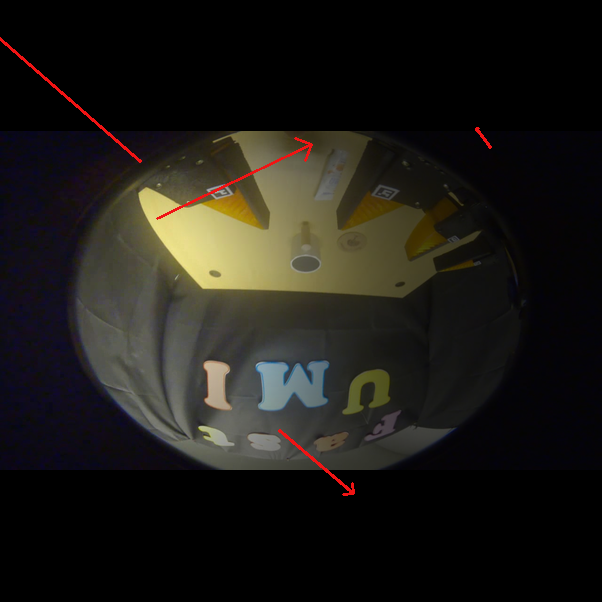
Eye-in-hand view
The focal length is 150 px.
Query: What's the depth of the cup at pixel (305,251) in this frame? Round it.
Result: The cup at pixel (305,251) sits about 0.33 m away.
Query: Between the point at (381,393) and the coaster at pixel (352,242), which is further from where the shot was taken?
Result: I think the point at (381,393).
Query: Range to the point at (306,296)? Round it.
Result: Close to 0.78 m.
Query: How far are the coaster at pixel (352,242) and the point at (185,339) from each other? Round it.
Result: 0.87 m
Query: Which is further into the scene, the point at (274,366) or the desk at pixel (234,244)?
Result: The point at (274,366) is farther.
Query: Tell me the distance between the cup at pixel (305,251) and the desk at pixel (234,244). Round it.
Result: Around 0.21 m, point to point.
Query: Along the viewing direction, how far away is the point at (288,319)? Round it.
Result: Roughly 0.72 m.
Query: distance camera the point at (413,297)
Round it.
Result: That's 0.89 m.
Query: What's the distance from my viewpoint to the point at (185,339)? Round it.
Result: Maybe 0.58 m.
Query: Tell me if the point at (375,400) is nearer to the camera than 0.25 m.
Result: No.
